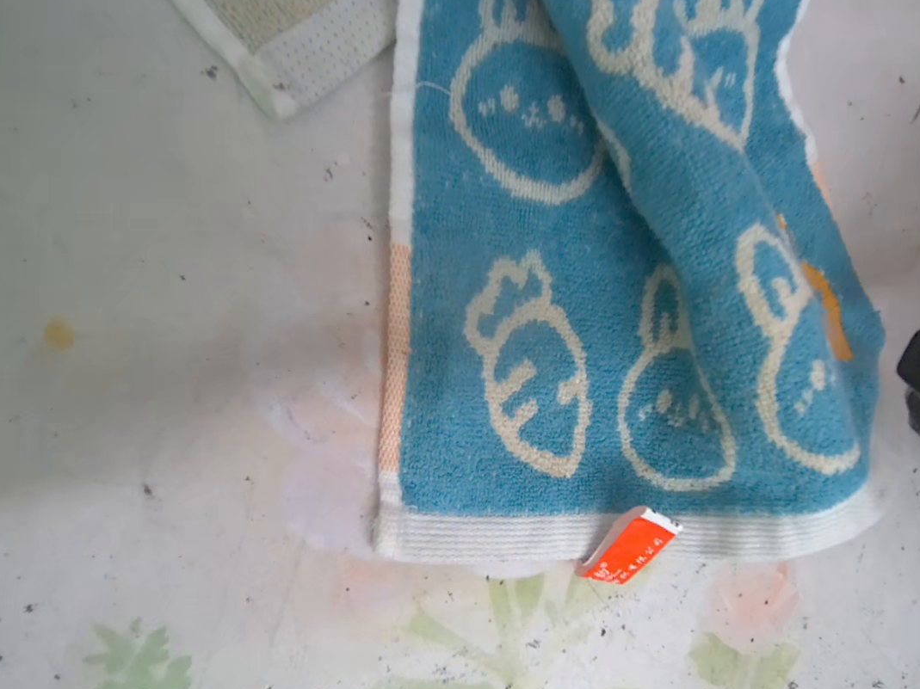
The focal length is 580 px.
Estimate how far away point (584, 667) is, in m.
0.196
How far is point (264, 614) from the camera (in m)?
0.157
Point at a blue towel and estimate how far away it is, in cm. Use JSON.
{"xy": [638, 327], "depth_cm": 19.0}
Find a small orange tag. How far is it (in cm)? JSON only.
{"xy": [643, 532], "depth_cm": 17.7}
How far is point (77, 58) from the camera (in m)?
0.133
